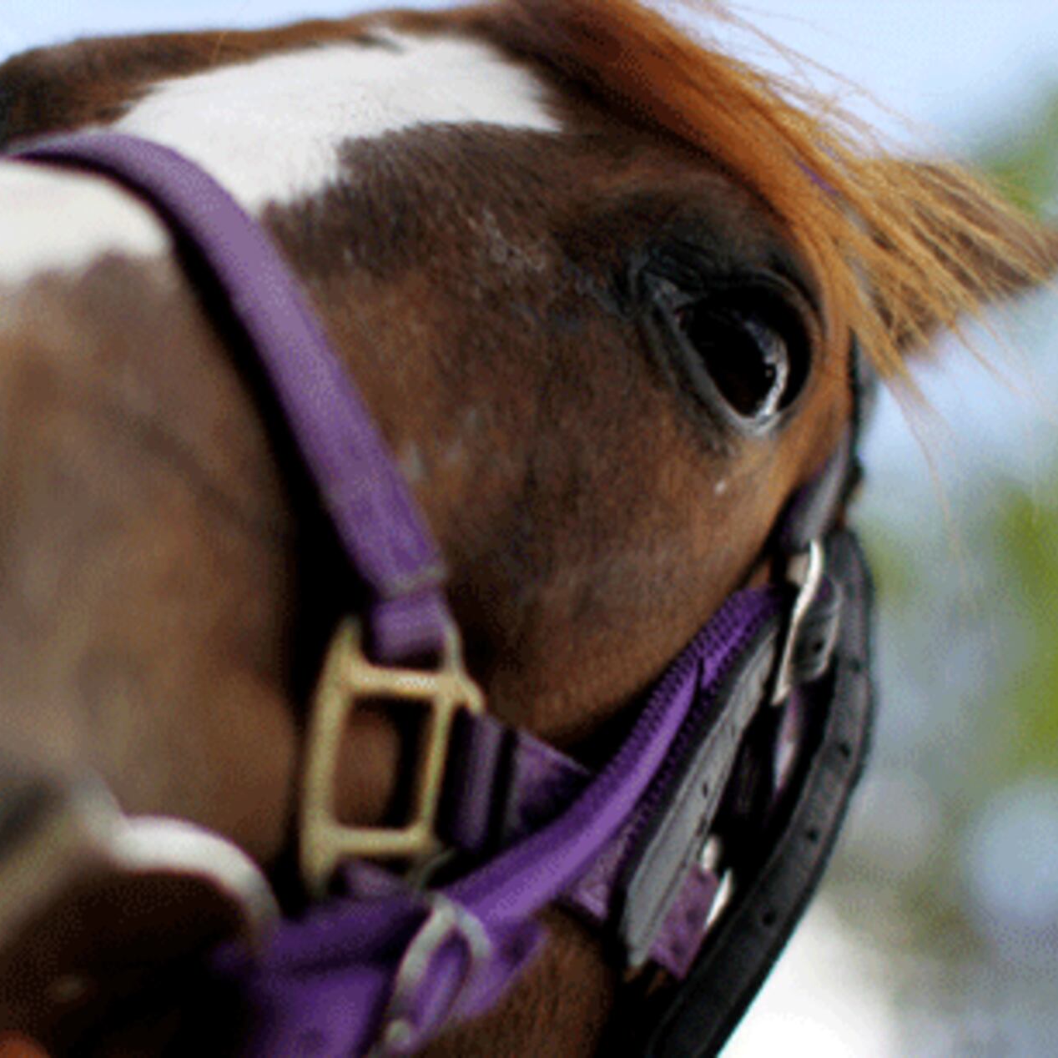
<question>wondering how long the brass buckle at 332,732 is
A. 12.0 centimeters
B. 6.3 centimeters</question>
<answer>B</answer>
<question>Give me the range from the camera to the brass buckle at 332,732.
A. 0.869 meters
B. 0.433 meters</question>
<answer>B</answer>
